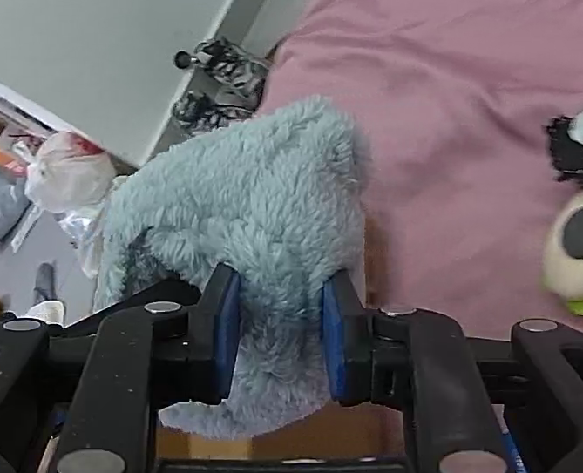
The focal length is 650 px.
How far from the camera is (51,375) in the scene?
0.299 ft

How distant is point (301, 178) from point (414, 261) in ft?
0.705

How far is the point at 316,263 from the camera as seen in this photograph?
0.138 meters

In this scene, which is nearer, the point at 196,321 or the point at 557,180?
the point at 196,321

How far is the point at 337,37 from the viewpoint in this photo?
0.463 metres

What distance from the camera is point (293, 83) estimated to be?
48.2cm

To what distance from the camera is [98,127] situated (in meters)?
1.346

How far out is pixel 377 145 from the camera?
393mm

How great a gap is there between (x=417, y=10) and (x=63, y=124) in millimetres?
1084

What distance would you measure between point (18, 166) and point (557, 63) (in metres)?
1.726

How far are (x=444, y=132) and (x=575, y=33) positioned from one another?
0.304ft

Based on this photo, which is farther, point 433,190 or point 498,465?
point 433,190

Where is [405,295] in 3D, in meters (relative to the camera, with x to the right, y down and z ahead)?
(0.061, 0.032, 0.345)

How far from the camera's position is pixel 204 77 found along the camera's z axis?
130.4cm

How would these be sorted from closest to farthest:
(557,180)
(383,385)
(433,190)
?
(383,385) < (557,180) < (433,190)

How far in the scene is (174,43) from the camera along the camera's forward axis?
140.0cm

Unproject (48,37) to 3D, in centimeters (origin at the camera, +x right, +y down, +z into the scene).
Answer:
(-50.1, -39.6, 122.4)

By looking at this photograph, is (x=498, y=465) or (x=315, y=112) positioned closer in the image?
(x=498, y=465)

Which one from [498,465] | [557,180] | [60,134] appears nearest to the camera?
[498,465]

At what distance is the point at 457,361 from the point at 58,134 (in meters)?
1.434

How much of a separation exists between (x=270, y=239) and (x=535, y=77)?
0.244m

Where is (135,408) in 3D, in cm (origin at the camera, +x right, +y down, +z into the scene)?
(-1.8, 2.0, 7.2)

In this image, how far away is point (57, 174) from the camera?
1.340 meters
